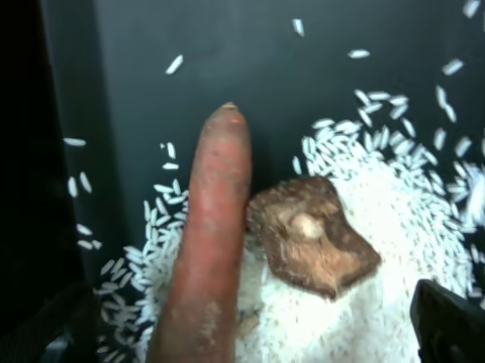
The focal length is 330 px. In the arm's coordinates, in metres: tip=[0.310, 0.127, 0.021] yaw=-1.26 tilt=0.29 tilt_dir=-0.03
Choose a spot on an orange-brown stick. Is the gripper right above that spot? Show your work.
Orange-brown stick: at (192, 338)
Going straight down, the gripper lands at: (245, 262)
Error right in the image ≈ -0.017 m
Error up in the image ≈ -0.009 m
Image right, in the arm's axes = (cos(yaw), sin(yaw)) = (cos(-1.26), sin(-1.26)) = (0.306, -0.952)
Image up, in the arm's axes = (-sin(yaw), cos(yaw)) = (0.952, 0.306)
Move = error right · image right + error up · image up = -0.017 · (0.306, -0.952) + (-0.009) · (0.952, 0.306) = (-0.014, 0.013) m
Target = tip + move = (0.310, 0.127) + (-0.014, 0.013) = (0.296, 0.140) m
Length of the move = √((-0.014)² + 0.013²) = 0.019 m
Lined up (within 0.02 m)? 0.019 < 0.02, so yes
